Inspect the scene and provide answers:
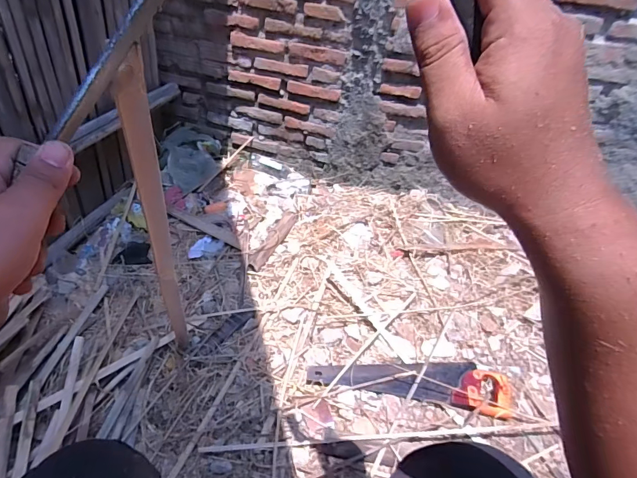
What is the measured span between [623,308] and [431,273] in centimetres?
116.3

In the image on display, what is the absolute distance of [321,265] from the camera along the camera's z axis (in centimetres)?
126.9

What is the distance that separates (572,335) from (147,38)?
1591mm

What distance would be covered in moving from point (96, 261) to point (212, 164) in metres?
0.603

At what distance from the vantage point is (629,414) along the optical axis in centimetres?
20.8

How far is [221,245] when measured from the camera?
1.257 metres

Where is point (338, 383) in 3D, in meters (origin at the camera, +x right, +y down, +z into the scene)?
(0.042, 0.345, 0.968)

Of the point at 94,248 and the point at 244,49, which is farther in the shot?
the point at 244,49

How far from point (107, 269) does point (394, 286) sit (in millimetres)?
857

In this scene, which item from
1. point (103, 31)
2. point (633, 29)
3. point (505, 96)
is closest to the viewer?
point (505, 96)

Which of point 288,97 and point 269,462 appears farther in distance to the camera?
point 288,97

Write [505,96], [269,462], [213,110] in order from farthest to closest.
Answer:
[213,110], [269,462], [505,96]

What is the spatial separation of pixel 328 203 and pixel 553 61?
136.7 centimetres

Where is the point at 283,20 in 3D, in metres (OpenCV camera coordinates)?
(-0.130, -0.765, 1.397)

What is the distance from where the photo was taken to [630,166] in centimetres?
154.6

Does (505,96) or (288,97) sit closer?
(505,96)

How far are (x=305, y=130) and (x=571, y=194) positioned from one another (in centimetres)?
146.2

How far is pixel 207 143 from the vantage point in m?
1.641

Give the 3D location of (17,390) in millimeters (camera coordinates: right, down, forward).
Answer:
(-625, 314, 763)

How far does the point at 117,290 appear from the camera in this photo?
106.6cm

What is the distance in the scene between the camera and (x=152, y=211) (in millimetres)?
462

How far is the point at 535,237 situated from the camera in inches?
8.23

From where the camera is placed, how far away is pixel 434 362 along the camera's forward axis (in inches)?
42.72
